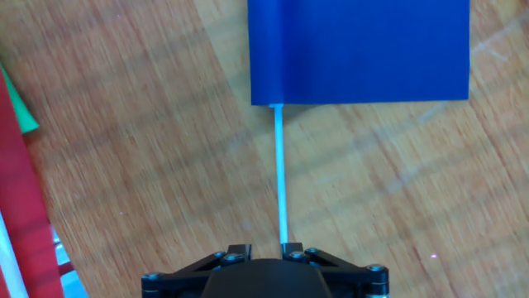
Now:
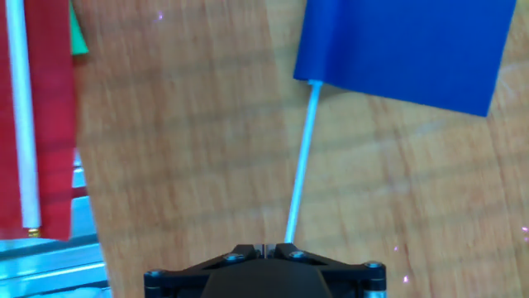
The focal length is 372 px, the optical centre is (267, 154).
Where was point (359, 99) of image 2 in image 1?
[330, 110]
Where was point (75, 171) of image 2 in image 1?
[57, 248]
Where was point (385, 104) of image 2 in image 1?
[357, 110]
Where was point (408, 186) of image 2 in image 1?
[402, 188]
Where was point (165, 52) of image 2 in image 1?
[118, 108]
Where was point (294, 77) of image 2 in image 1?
[253, 104]
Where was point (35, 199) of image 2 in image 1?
[22, 286]
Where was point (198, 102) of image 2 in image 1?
[163, 151]
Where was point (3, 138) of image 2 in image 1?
out of view
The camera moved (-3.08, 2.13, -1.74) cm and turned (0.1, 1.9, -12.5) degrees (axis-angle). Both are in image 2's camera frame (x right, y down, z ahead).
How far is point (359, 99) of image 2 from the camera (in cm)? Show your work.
In image 1: (330, 110)
Lens distortion: small
Without the rotation = (330, 110) rotated by (-0.1, -1.9, 12.5) degrees = (325, 124)
Disparity in x = 325 − 359 = -34 px
Pixels from centre = 325 − 267 = 58 px
Depth = (focal length × move right − pixels from centre × move ahead) ÷ disparity = (372 × (-3.08) − 58 × (-1.74)) ÷ (-34) = (-1145.76 − (-100.92)) ÷ (-34) = -1044.84 ÷ (-34) = 30.7 cm
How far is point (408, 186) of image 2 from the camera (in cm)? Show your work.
In image 1: (402, 188)
Lens distortion: small
Without the rotation = (402, 188) rotated by (-0.1, -1.9, 12.5) degrees = (378, 215)
Disparity in x = 378 − 408 = -30 px
Pixels from centre = 378 − 267 = 111 px
Depth = (focal length × move right − pixels from centre × move ahead) ÷ disparity = (372 × (-3.08) − 111 × (-1.74)) ÷ (-30) = (-1145.76 − (-193.14)) ÷ (-30) = -952.62 ÷ (-30) = 31.8 cm
